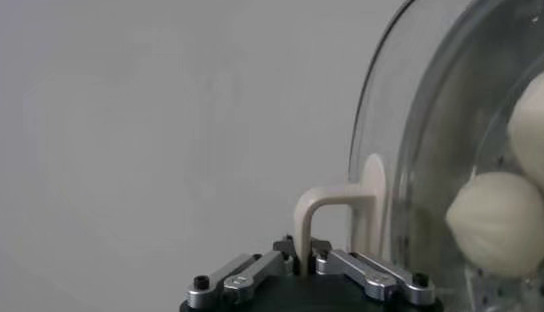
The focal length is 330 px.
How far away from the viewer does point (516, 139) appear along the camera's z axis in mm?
195

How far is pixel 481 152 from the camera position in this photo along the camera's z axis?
0.28 meters

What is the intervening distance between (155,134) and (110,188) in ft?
0.37

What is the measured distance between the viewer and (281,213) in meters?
0.52

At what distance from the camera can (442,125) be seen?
294 mm

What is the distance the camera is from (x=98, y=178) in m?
0.53

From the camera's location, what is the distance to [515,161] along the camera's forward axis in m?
0.25

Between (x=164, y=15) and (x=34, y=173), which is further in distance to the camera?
(x=34, y=173)

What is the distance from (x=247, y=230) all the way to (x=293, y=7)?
1.135 feet

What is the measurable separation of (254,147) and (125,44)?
0.815 feet

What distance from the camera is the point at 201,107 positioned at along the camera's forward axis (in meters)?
0.51

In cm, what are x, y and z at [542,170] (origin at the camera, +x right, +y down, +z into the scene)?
(15.8, 0.8, 18.5)

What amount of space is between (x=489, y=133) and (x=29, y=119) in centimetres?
62.4

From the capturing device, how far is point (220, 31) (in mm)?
498

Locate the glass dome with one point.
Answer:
(431,99)

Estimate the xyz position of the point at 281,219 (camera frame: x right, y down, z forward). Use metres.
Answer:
(0.015, 0.100, 0.520)

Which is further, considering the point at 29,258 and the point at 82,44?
the point at 29,258

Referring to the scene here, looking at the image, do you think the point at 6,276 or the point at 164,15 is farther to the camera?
the point at 6,276
